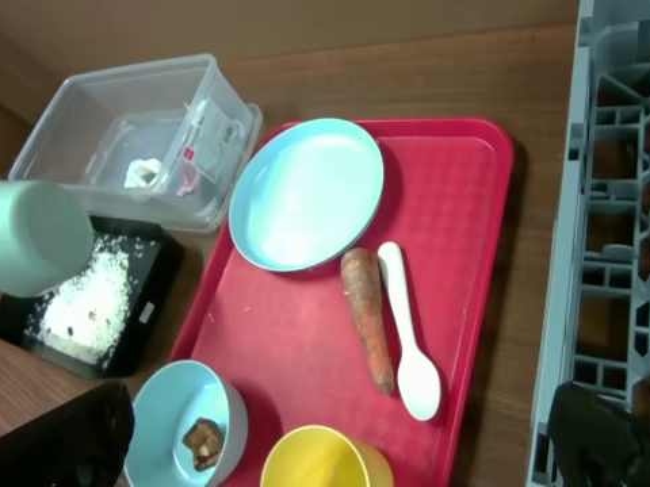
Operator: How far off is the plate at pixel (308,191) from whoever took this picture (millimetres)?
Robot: ~487 millimetres
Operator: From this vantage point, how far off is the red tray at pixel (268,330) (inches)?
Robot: ~17.2 inches
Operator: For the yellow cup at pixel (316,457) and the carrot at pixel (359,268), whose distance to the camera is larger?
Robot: the carrot
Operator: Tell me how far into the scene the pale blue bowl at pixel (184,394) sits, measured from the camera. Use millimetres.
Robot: ~424 millimetres
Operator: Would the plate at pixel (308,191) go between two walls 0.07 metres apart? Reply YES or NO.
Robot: NO
